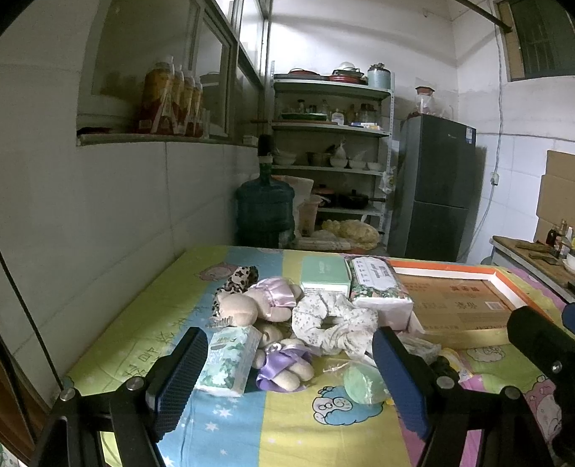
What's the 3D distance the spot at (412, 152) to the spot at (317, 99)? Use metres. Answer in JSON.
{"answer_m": 0.969}
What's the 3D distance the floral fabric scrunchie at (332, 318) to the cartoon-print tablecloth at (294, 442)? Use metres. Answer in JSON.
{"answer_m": 0.144}
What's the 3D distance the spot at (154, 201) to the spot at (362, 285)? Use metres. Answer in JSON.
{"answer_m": 0.410}
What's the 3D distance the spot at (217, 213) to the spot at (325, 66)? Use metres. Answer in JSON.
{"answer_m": 2.038}
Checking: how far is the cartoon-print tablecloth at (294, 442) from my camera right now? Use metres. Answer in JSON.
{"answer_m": 0.168}
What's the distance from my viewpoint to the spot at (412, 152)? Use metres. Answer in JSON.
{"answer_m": 1.865}
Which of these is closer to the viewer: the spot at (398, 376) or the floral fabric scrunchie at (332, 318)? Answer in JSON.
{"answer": "spot at (398, 376)"}
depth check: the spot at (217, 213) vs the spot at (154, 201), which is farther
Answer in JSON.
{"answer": "spot at (217, 213)"}
